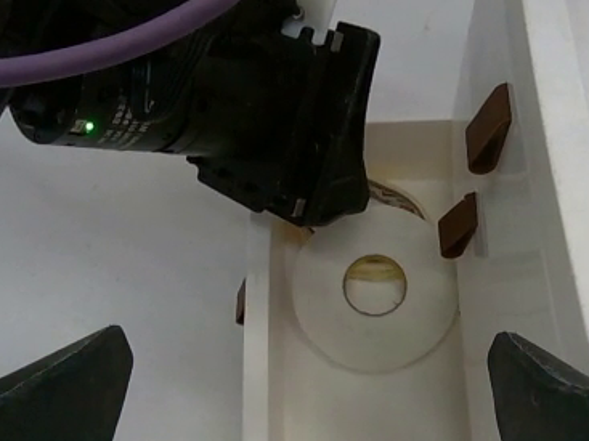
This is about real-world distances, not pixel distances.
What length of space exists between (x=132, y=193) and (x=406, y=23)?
0.953 feet

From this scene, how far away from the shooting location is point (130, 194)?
505 mm

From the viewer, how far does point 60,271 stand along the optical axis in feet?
1.552

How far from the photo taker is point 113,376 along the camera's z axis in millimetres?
140

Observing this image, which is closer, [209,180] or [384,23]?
[209,180]

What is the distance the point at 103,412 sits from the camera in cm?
13.4

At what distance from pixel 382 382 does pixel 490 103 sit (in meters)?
0.215

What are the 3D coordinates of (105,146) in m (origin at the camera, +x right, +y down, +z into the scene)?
(-0.074, -0.029, 0.256)

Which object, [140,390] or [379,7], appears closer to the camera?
[140,390]

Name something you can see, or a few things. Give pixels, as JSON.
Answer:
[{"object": "white tape ring", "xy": [334, 318]}]

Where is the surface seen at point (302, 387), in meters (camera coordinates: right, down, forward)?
(0.005, 0.110, 0.409)

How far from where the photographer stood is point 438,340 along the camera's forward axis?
0.402m

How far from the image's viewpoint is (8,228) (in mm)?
497

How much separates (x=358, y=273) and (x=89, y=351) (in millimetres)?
303

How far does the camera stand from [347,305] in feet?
1.342

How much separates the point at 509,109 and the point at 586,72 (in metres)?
0.032

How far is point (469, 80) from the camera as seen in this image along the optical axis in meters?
0.355

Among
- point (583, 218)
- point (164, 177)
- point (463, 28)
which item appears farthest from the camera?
point (463, 28)
